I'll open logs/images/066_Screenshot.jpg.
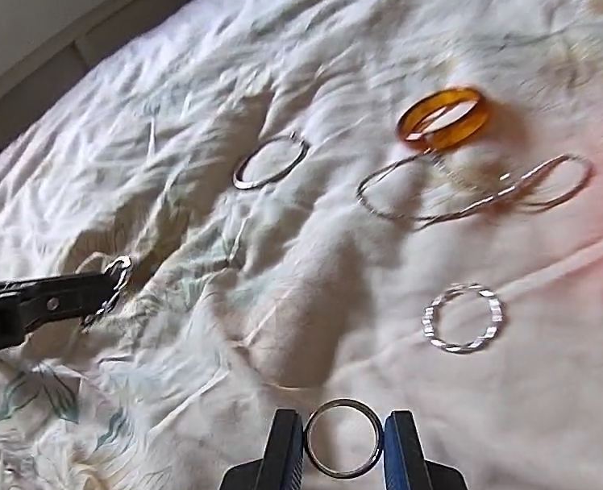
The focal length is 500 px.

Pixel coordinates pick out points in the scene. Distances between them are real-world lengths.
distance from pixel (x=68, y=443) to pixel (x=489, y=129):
344 mm
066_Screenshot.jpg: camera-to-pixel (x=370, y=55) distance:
486 mm
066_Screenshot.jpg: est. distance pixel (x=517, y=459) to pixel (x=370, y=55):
423 mm
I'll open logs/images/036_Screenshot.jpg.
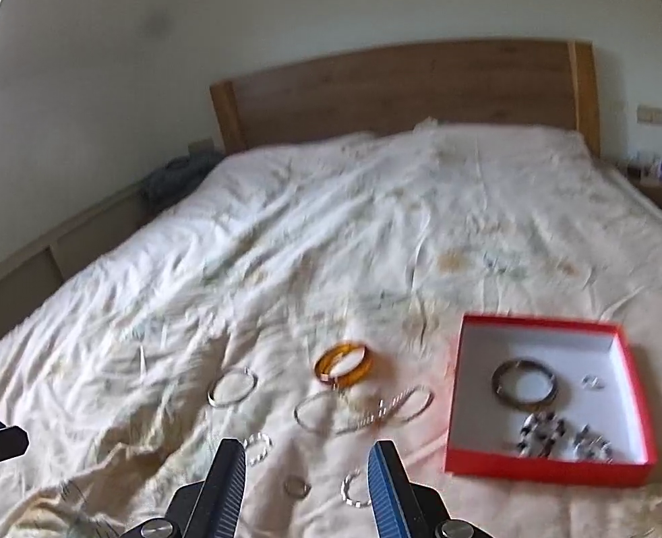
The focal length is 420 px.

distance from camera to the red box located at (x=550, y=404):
380 mm
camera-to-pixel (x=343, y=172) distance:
1430 mm
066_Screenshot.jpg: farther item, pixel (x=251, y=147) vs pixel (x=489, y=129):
pixel (x=251, y=147)
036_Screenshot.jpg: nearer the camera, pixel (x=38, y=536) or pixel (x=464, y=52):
pixel (x=38, y=536)
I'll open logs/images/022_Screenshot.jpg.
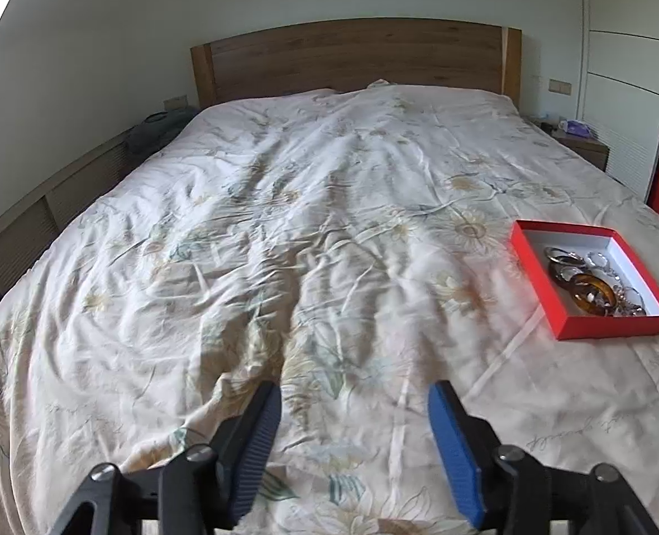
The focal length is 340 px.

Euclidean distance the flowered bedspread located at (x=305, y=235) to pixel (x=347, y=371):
243 mm
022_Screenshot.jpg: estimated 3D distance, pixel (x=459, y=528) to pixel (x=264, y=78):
2035 mm
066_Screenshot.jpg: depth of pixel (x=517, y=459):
173 mm
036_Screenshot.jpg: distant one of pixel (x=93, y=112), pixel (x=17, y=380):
pixel (x=93, y=112)
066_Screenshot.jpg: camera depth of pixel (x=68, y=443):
254 mm
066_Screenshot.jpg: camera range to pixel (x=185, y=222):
400 mm
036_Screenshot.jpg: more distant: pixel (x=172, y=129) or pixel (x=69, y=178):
pixel (x=172, y=129)
